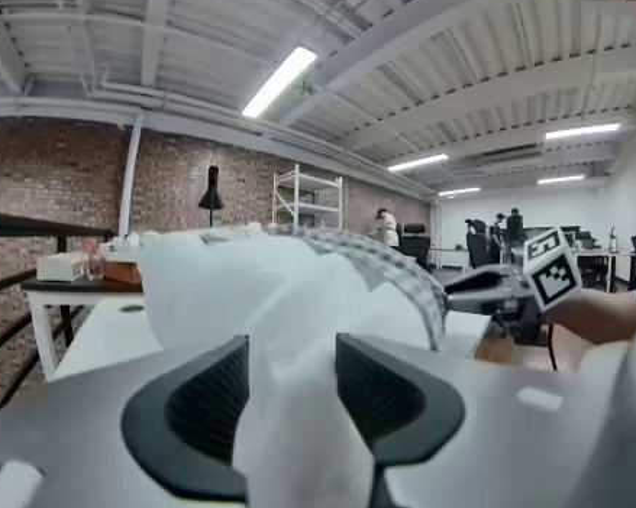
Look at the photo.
**depth from camera for the point at <406, 188>
Use feet. No need to be exact.**
17

**How much distance separates the camera from the point at <355, 200> (feet)? No need to be exact.**
15

**whats closer to the camera the point at <138, 102> or the point at <174, 90>**
point at <138, 102>

**How far is the point at <118, 262> from where the picture was taken (feet)? No need to be exact.**
2

**What's the depth to the point at <96, 281> (feet)? No need to be exact.**
2

**How far apart, point to point, are the point at <355, 200> and the point at <174, 90> (feet)? No need to be exact.**
12

**Check: the point at <335, 64> nearer than 12 feet to camera? (Y/N)**
Y

**What is the true 3D distance from the point at <138, 102> to the point at <118, 262> (feet)? No need to be exact.**
8

